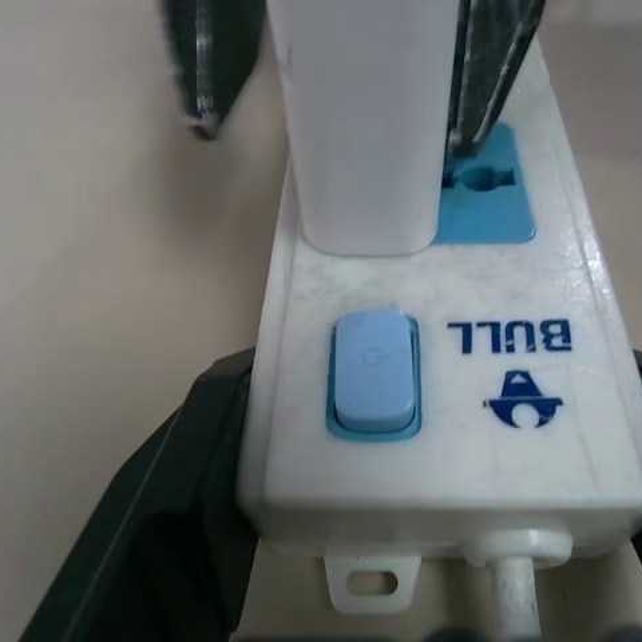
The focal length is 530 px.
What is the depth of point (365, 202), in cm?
8.0
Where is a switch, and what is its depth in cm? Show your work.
Pixel: (373, 373)
Opposite edges: (373, 309), (373, 439)
Apparent span = 439 - 309 = 130 px
True span: about 1.9 cm
Depth = focal length * true span / apparent span = 530 * 1.9 / 130 = 7.7 cm
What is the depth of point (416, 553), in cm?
8.0
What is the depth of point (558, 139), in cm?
10.8
